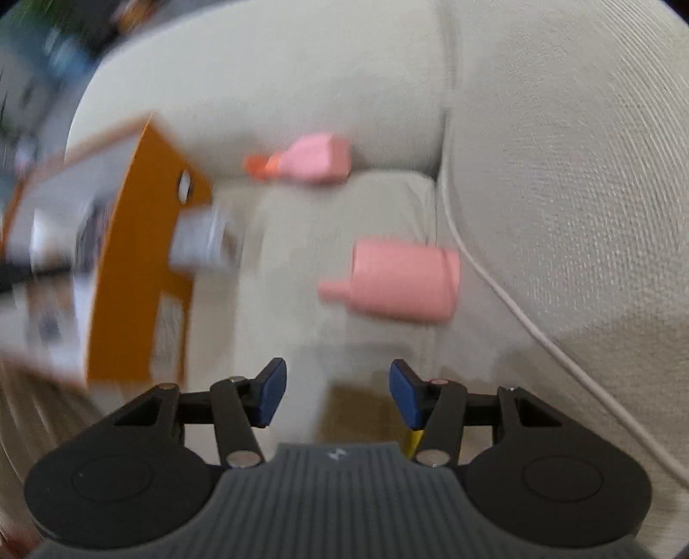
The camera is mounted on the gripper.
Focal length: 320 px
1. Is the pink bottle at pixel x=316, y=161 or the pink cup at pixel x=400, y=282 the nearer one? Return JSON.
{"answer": "pink cup"}
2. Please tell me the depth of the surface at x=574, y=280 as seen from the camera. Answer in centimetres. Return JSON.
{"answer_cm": 10.5}
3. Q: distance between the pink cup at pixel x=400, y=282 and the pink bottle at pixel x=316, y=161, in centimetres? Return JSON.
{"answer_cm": 14.5}
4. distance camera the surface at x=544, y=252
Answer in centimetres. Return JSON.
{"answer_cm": 12.6}
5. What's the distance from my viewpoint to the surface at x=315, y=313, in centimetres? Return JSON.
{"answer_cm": 26.0}
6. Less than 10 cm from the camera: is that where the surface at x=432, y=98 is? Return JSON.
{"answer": false}
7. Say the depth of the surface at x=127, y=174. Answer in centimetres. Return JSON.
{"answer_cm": 19.1}
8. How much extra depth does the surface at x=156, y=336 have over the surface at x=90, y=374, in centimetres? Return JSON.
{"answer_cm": 7.5}
